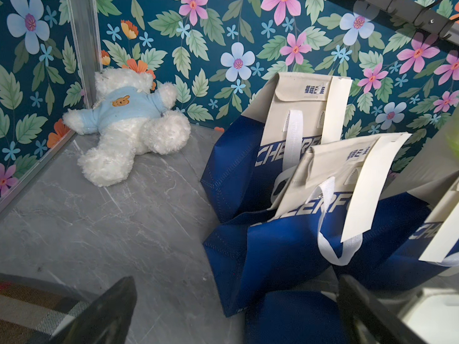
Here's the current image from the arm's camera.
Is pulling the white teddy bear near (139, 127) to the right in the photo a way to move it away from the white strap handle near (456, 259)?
no
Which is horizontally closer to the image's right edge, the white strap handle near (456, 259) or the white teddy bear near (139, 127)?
the white strap handle
